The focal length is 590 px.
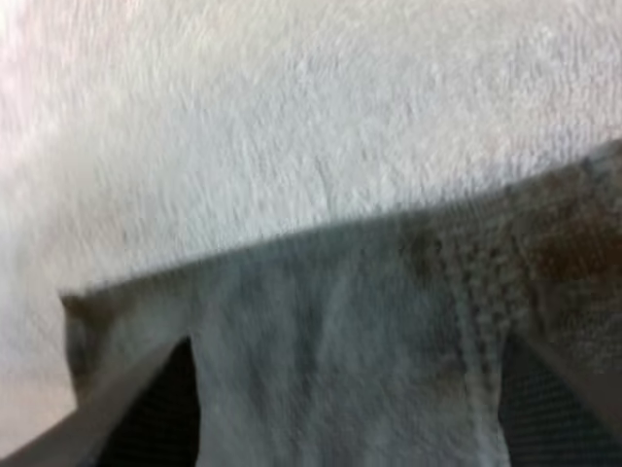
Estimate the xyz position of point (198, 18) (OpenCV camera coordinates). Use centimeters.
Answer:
(-4.7, -8.9, 23.6)

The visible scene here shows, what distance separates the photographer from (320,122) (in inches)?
8.01

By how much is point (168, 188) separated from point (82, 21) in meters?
0.100

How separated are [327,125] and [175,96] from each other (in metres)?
0.076

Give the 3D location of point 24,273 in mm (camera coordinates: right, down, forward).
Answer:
(-151, 16, 306)

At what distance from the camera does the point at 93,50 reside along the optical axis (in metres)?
0.273

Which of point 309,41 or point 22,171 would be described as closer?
point 309,41

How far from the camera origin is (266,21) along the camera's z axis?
8.54 inches

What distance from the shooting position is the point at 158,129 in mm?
248

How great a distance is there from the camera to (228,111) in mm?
226

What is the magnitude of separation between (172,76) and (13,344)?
16.9 centimetres

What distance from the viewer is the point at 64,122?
28.5 cm

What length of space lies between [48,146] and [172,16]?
102 millimetres

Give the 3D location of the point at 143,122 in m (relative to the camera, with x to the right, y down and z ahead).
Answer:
(-0.074, -0.051, 0.253)

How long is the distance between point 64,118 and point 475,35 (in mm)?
199

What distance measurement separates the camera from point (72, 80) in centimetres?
28.2

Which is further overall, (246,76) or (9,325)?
(9,325)

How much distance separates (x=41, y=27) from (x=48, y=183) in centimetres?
7.8

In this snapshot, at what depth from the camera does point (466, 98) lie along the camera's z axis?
180mm

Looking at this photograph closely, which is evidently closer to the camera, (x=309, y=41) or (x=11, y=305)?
(x=309, y=41)

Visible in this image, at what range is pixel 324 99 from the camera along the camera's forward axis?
203mm
